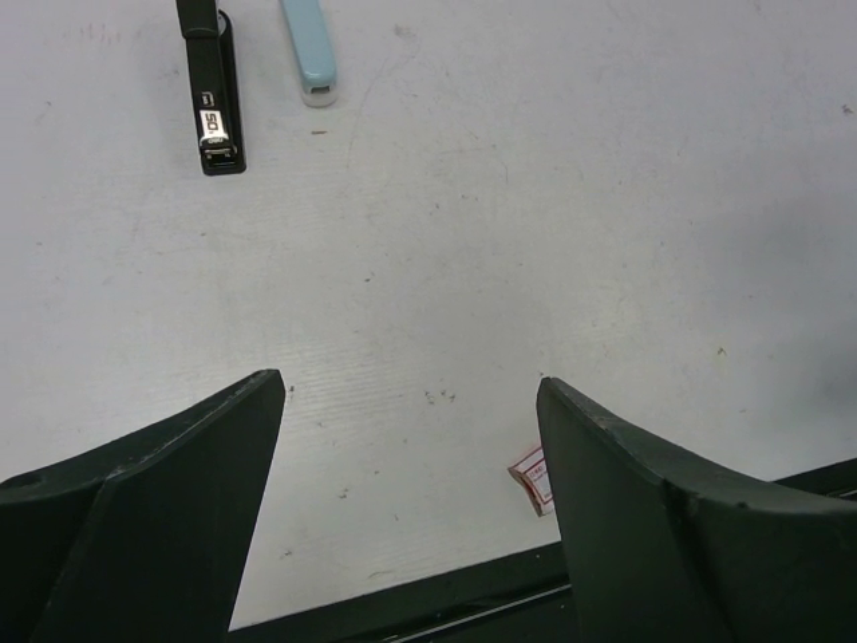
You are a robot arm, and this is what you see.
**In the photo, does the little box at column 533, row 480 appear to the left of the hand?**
No.

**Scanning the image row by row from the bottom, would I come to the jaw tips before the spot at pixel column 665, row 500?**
No.

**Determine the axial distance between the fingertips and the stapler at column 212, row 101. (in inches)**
11.1 in.

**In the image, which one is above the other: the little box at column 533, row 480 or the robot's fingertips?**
The robot's fingertips.

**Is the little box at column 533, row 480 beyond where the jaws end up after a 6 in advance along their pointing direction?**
No.

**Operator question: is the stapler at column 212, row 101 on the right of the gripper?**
No.

